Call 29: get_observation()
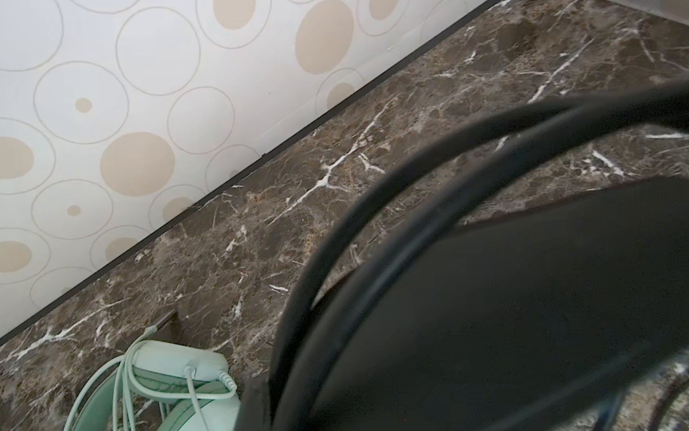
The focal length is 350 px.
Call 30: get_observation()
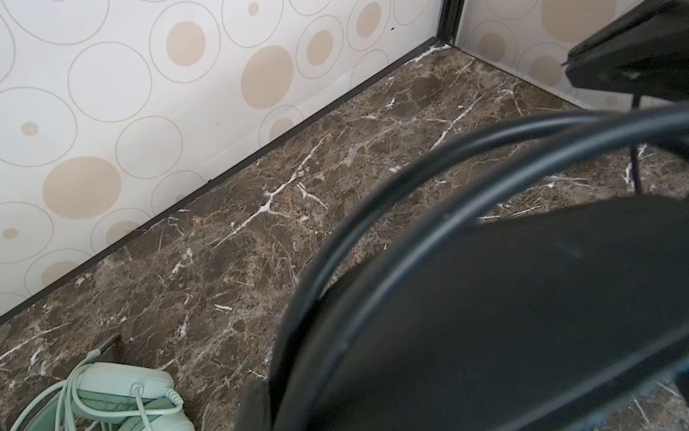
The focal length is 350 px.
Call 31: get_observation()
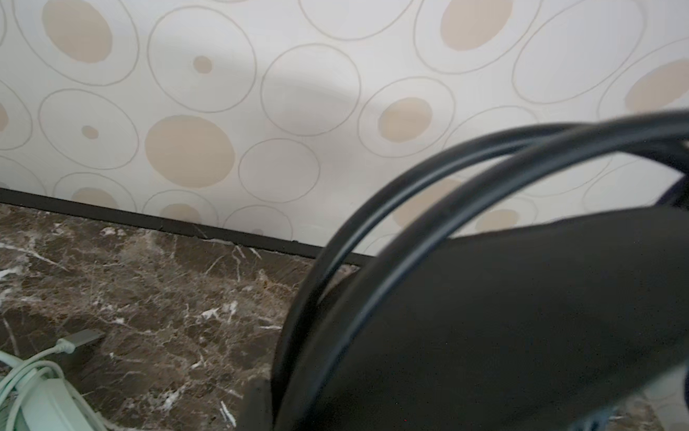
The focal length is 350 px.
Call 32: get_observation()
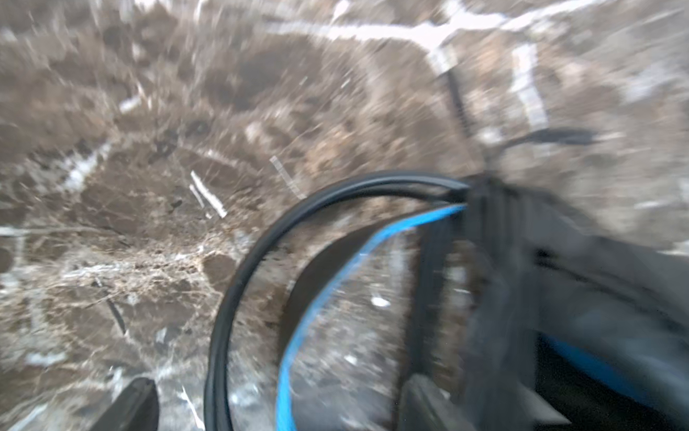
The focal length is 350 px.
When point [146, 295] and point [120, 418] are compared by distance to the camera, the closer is point [120, 418].
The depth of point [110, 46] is 0.152 metres.
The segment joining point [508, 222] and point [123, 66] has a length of 0.185 metres.
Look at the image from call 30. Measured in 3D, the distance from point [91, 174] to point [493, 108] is 0.657 metres.
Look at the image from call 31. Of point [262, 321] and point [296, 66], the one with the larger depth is point [262, 321].
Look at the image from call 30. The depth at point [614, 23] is 0.204 metres.
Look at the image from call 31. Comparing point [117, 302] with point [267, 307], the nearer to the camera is point [117, 302].
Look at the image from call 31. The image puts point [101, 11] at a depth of 0.261 metres.
